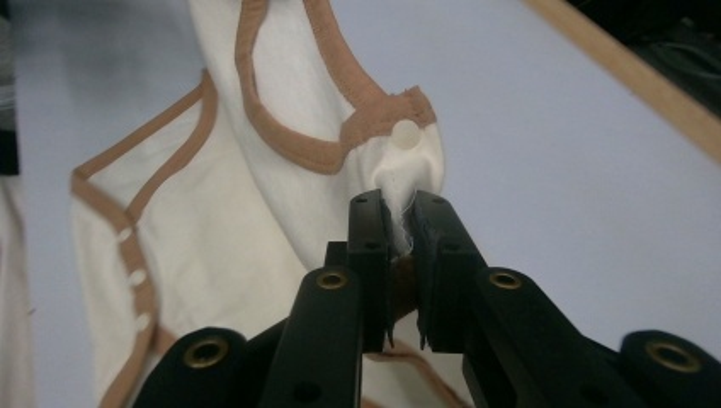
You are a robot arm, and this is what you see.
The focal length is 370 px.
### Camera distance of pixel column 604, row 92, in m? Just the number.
0.352

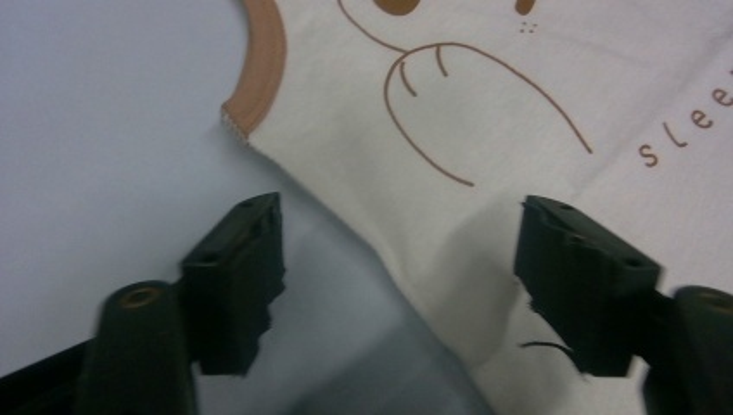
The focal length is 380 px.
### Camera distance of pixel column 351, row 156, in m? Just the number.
0.120

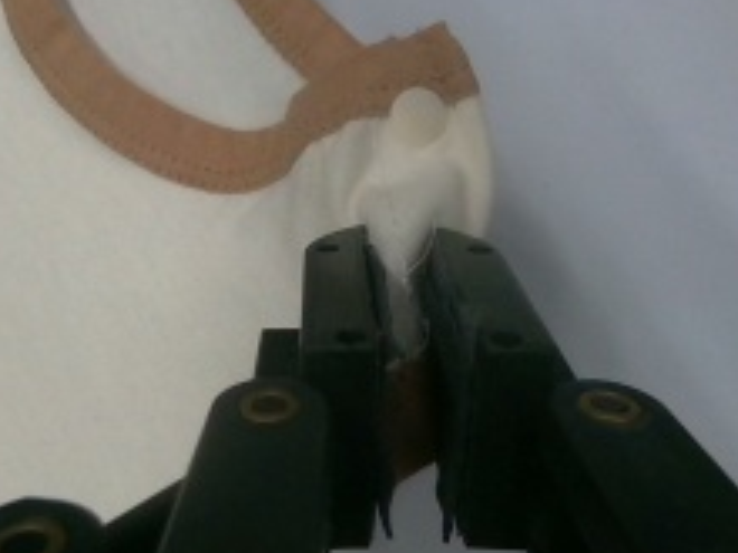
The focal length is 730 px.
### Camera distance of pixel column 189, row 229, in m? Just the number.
0.134

